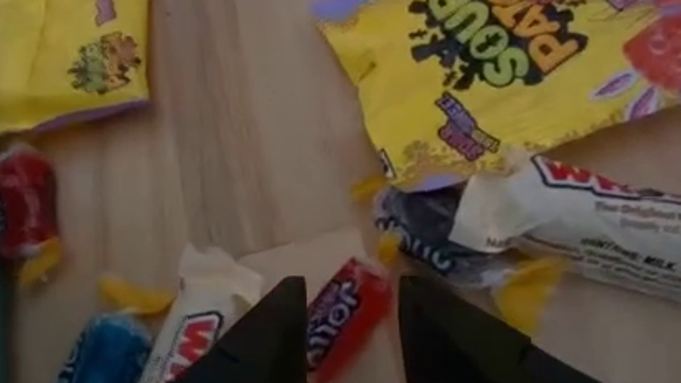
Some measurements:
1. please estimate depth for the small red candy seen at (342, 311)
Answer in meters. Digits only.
0.120
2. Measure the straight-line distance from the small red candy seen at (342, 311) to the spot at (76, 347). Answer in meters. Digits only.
0.069
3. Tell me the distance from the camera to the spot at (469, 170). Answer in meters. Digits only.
0.124
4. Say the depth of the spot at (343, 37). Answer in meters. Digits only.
0.149
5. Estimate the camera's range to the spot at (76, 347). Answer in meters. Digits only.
0.129
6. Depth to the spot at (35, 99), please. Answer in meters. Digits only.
0.157
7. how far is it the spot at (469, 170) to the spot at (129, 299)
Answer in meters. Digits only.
0.093
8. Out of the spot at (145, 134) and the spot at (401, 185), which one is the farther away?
spot at (145, 134)
